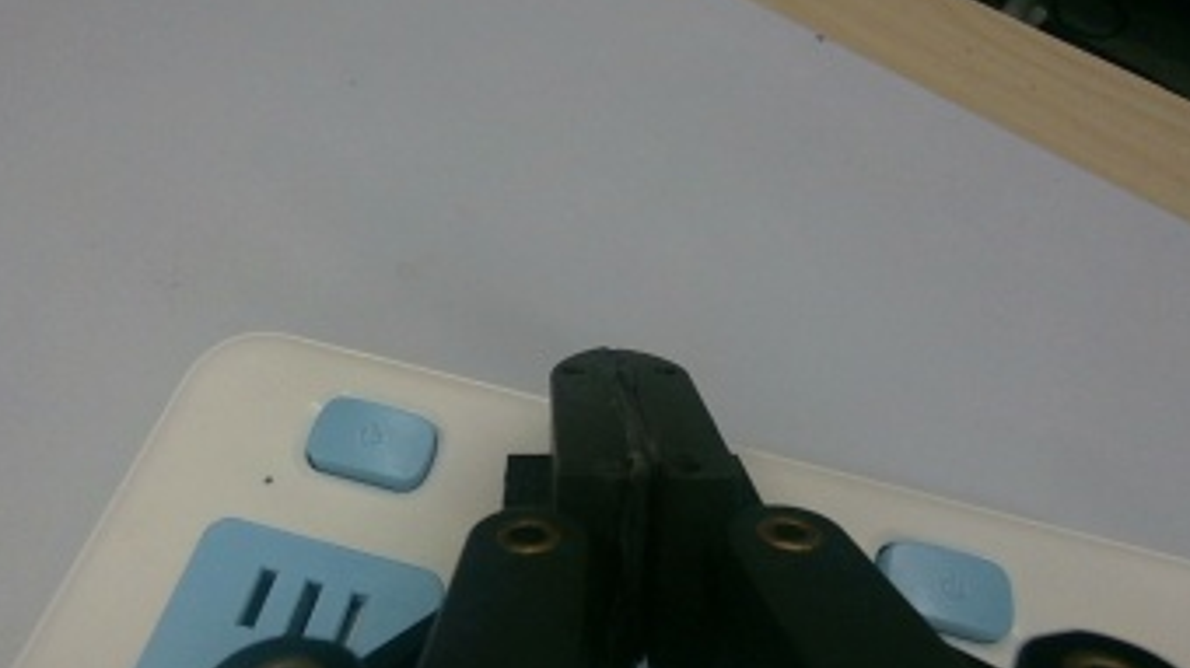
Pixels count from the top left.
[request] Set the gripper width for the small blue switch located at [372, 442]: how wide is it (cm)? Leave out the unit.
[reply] 1.1
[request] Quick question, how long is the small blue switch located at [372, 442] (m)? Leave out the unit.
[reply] 0.018
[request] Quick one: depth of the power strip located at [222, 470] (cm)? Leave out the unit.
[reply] 10.9
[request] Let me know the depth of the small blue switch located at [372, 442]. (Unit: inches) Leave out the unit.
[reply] 4.3
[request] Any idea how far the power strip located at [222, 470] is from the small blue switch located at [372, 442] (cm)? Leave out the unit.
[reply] 2.2
